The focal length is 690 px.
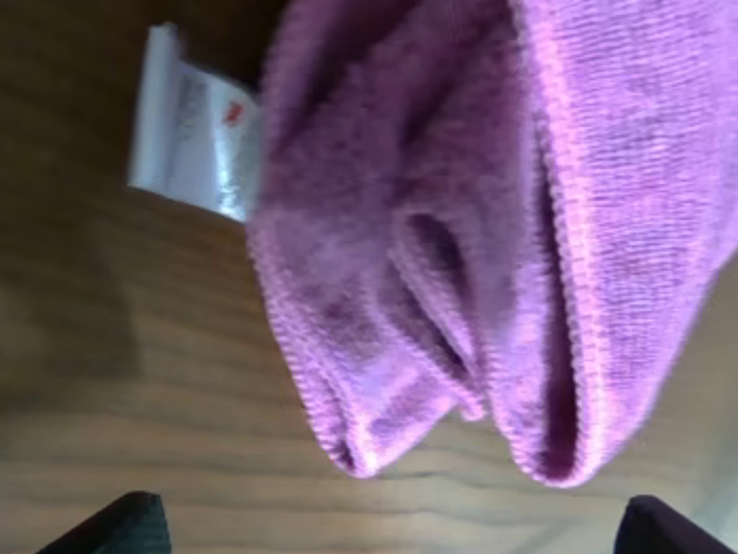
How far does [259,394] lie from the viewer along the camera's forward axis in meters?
0.138

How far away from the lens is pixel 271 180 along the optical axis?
0.358 ft

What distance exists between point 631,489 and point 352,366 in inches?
9.54

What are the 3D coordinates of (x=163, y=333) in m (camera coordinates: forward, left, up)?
(0.118, 0.035, -0.010)

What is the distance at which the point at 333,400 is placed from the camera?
13.9 cm

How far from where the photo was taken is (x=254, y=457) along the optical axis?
14.2 cm

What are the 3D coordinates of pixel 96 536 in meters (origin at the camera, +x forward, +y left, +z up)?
(0.078, 0.031, -0.029)

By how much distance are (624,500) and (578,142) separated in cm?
25.5

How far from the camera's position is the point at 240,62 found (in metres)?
0.112

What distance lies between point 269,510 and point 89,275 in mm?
72

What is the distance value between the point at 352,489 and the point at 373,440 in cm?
3.3

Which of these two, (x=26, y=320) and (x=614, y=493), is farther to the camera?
(x=614, y=493)

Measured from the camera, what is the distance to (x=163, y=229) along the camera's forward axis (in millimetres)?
112

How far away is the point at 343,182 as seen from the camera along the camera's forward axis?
108 millimetres

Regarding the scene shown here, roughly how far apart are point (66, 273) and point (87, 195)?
0.012 m

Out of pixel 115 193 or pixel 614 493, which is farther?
pixel 614 493

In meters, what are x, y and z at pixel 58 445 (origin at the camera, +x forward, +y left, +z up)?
(0.111, 0.050, -0.027)

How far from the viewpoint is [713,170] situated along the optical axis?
0.416 ft

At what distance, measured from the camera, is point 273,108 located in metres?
0.108

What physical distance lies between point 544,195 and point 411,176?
2.4 cm

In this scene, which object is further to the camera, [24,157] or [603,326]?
[603,326]

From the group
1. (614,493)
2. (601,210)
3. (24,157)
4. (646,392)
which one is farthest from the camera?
(614,493)

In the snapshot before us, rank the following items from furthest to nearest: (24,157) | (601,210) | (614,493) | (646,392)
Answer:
1. (614,493)
2. (646,392)
3. (601,210)
4. (24,157)
